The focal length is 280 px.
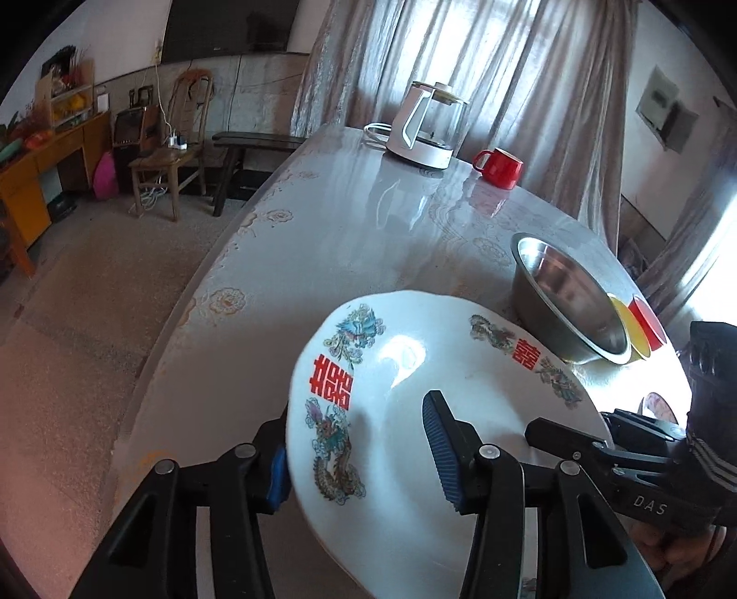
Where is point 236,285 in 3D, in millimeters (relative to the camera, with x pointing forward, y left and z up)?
(183, 91, 26)

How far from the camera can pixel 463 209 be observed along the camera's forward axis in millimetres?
378

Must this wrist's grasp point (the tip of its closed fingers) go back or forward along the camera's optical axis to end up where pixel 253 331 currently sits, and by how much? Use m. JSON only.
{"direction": "forward", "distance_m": 0.033}

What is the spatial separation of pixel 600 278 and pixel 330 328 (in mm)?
568

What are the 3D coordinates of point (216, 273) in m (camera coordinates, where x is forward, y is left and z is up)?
(0.185, 0.109, 0.036)

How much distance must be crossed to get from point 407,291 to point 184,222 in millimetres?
1759

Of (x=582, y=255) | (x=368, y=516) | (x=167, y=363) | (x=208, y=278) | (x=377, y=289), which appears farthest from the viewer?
(x=582, y=255)

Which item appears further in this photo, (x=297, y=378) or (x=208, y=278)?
(x=208, y=278)

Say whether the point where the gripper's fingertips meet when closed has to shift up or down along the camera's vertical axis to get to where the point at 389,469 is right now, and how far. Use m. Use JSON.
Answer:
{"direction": "down", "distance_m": 0.032}

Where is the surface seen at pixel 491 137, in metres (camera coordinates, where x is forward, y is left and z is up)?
(1.311, -0.754, 1.109)

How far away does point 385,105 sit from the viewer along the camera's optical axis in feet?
4.157

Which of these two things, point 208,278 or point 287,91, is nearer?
point 208,278

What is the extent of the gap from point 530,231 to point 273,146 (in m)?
1.461

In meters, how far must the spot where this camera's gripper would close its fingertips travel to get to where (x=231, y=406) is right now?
0.070

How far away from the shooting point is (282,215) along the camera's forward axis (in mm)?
250

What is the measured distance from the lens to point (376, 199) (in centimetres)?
31.9

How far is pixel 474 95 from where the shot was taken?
3.729 feet

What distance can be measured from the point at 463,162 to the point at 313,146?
0.399 meters

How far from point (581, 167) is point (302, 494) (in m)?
2.004

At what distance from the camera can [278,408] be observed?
0.138 meters

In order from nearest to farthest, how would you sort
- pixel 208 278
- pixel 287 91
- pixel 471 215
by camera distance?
pixel 208 278 < pixel 471 215 < pixel 287 91

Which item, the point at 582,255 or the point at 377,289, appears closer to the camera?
the point at 377,289

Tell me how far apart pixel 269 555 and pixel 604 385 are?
12.88 inches

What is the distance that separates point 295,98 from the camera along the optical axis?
127.7 cm

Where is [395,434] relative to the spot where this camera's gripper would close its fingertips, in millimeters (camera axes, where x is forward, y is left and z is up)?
(0, -15, -20)

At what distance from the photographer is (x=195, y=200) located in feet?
5.058

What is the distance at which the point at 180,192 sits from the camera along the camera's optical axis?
1.552m
